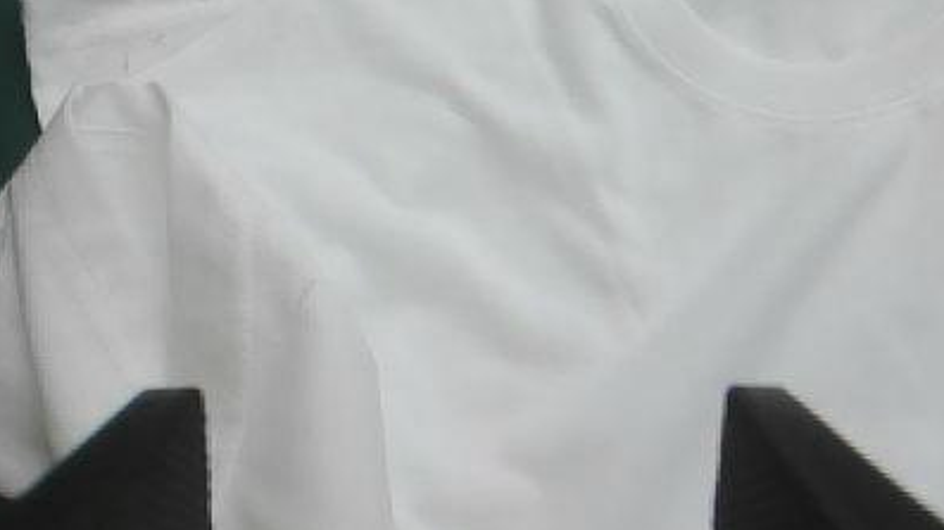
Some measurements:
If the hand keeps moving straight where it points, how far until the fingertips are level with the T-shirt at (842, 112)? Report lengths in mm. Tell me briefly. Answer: Estimated 265 mm.
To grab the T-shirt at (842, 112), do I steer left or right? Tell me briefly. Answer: From what I can see, right.
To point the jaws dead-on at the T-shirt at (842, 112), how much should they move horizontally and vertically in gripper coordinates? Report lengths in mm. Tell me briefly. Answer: Shift 126 mm right and 51 mm down.
